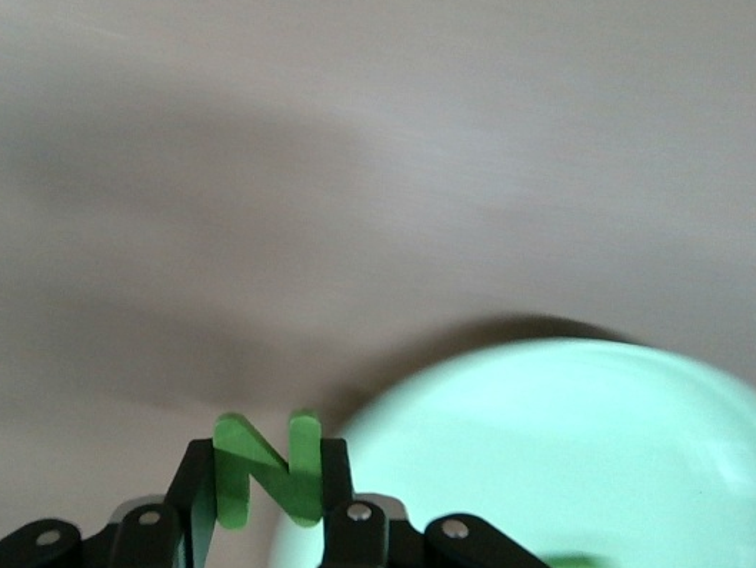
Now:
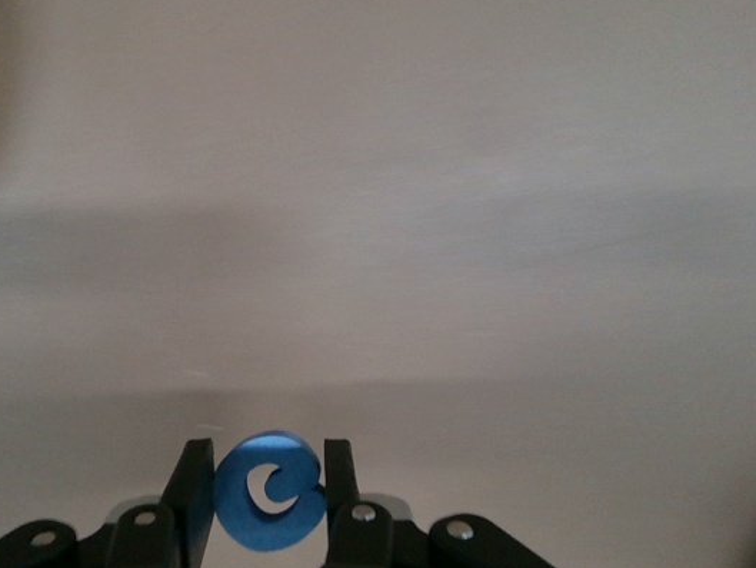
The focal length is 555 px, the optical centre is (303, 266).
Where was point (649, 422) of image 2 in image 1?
[281, 204]
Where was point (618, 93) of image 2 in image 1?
out of view
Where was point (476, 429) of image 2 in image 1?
[82, 140]
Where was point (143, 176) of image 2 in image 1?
out of view
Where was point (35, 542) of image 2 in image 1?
on the gripper
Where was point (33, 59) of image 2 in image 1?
out of view
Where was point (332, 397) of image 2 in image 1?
out of view
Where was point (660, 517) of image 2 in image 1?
[264, 315]
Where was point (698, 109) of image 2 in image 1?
out of view
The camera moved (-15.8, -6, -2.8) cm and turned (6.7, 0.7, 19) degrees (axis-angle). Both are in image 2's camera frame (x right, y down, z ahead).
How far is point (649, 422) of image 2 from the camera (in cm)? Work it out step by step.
Same point in image 1: (281, 204)
Lens distortion: small
Without the rotation = (281, 204) rotated by (-6.7, -0.7, -19) degrees = (266, 280)
Parallax in x = 266 − 649 = -383 px
Pixels from centre = 266 − 303 = -37 px
Depth = (focal length × move right − pixels from centre × move ahead) ÷ parallax = (555 × (-15.8) − (-37) × (-2.8)) ÷ (-383) = (-8769 − 103.6) ÷ (-383) = -8872.6 ÷ (-383) = 23.2 cm
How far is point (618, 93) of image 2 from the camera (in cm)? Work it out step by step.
Same point in image 1: out of view, so can't triangulate
Depth by eye ≈ 21.9 cm
